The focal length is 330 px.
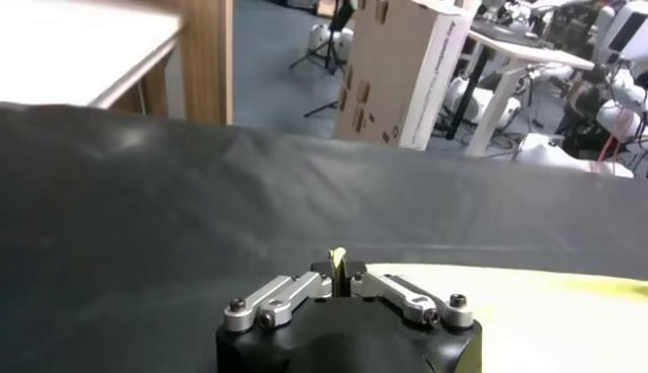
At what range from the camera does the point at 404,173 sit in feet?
1.155

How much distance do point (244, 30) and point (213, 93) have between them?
11.066 ft

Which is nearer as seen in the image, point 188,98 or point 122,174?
point 122,174

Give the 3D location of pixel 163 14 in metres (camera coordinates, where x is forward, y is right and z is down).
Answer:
(0.768, -0.376, -0.402)

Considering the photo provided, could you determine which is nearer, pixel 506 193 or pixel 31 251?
pixel 31 251

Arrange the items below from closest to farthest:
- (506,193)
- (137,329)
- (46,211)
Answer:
1. (137,329)
2. (46,211)
3. (506,193)

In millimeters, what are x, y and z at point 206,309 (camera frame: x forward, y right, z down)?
(195, -70, 72)

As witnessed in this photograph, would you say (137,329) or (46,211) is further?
(46,211)

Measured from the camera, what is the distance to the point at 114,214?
9.43 inches

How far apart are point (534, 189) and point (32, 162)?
0.488m

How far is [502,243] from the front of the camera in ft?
0.952

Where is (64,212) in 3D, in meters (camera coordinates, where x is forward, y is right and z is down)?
(0.232, -0.184, 0.017)

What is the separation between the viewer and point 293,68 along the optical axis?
307.9 cm

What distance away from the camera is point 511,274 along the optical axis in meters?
0.248

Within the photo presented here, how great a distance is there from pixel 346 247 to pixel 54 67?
0.471m

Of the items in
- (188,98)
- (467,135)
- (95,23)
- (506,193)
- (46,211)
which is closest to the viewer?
(46,211)

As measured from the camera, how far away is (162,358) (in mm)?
170

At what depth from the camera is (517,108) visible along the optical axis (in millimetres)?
2666

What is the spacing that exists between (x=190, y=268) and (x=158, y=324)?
41 mm

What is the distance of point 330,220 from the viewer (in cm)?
27.5

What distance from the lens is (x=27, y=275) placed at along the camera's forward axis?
0.191 m

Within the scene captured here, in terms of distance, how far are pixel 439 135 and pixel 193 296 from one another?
248.9cm

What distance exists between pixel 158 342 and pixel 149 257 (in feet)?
0.196
